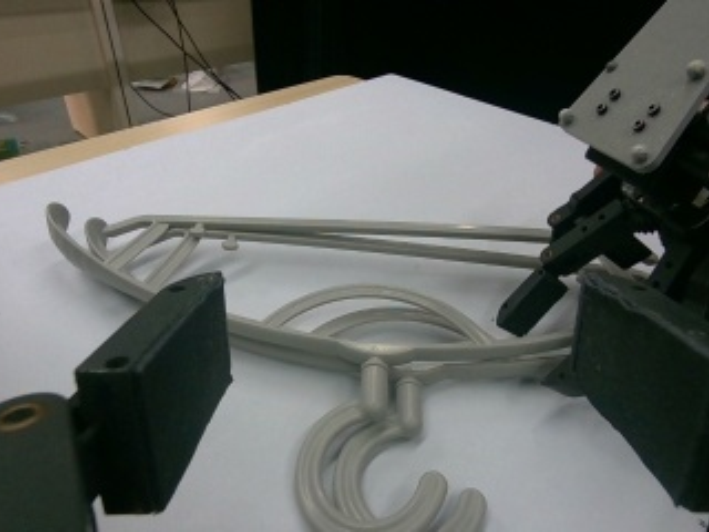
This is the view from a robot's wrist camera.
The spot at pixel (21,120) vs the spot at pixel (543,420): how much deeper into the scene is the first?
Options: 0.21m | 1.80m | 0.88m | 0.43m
1.80m
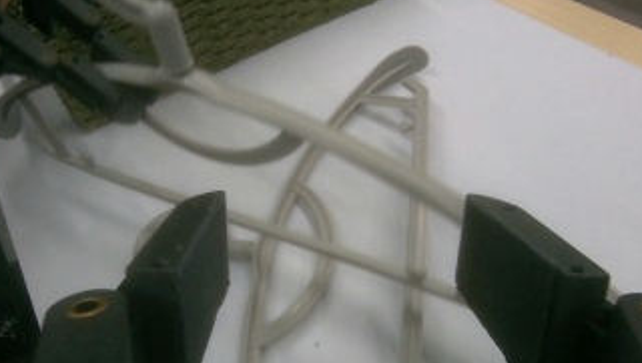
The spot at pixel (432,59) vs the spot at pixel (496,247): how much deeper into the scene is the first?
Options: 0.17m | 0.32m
0.32m
